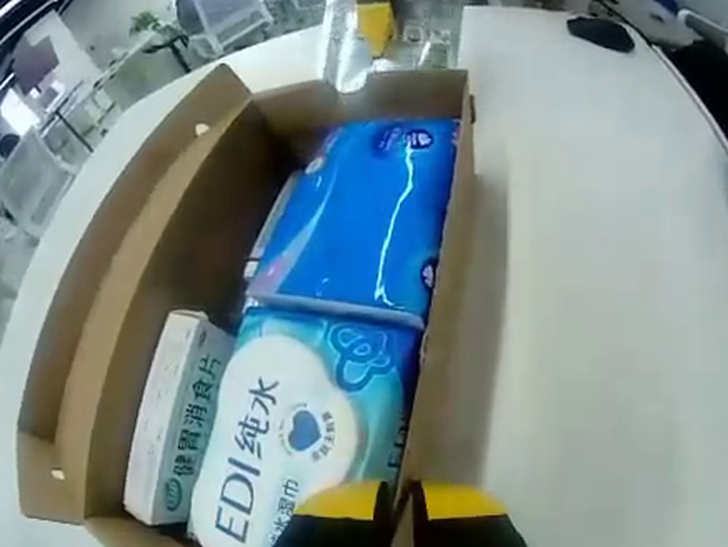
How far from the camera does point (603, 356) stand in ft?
0.524

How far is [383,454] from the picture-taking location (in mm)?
125

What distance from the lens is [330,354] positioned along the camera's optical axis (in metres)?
0.149

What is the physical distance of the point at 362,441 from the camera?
12.2 centimetres

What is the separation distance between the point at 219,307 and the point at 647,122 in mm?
406

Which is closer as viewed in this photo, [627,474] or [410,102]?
[627,474]

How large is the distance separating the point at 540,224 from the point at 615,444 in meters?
0.146

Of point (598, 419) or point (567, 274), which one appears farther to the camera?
point (567, 274)

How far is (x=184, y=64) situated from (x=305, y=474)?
11.977 ft

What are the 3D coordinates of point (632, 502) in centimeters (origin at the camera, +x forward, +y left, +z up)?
(11.4, -14.1, -11.6)

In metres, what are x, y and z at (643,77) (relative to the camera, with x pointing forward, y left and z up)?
(0.278, -0.328, 0.262)

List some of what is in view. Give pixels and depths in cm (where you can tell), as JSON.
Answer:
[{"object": "pale wet-wipe pack", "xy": [299, 431], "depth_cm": 12.6}, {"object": "small white carton", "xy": [174, 419], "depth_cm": 14.6}, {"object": "shoe box", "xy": [90, 356]}, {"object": "white table", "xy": [623, 306], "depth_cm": 16.9}, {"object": "blue tissue pack", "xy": [365, 230], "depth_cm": 16.9}]

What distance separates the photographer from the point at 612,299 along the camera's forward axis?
0.174 m

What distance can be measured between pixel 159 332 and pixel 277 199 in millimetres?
127

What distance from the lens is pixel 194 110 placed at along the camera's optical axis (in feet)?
0.821

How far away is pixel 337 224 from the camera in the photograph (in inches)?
6.91

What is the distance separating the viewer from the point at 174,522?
0.132m
